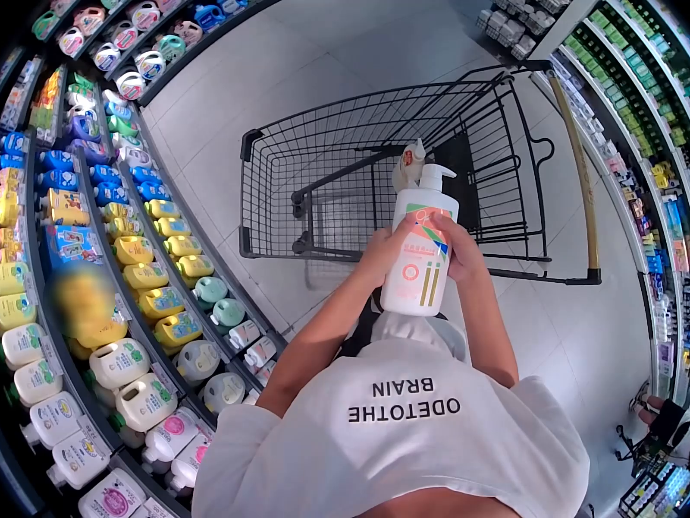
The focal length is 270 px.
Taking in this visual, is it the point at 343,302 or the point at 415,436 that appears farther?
the point at 343,302

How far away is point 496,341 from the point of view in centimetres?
34.3

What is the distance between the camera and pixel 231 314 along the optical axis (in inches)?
43.76

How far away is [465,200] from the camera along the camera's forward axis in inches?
25.01

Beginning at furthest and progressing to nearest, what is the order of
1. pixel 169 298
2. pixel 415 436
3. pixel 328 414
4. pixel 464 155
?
pixel 169 298, pixel 464 155, pixel 328 414, pixel 415 436

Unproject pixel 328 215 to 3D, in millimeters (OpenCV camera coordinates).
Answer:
(-57, -150, 903)

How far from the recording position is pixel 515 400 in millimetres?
192

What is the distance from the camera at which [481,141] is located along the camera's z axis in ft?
1.793

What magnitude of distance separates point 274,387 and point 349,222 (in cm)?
64.8

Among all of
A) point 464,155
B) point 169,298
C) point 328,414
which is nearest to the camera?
point 328,414

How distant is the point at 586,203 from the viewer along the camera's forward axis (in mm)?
348

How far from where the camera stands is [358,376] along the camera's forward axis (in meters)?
0.234

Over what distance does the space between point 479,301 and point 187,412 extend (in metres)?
0.786

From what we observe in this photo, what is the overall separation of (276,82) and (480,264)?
5.511 ft

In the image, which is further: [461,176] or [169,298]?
[169,298]

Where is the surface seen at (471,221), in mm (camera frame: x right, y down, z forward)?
(319, -98, 614)

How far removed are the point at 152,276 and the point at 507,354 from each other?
110.4 centimetres

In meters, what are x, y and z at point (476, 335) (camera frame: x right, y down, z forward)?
(0.199, 0.115, 0.355)

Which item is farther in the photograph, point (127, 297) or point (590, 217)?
point (127, 297)

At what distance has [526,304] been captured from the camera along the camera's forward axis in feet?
4.274

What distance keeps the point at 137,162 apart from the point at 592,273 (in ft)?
6.442

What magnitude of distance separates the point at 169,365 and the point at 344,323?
62.0 cm

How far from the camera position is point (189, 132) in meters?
1.464
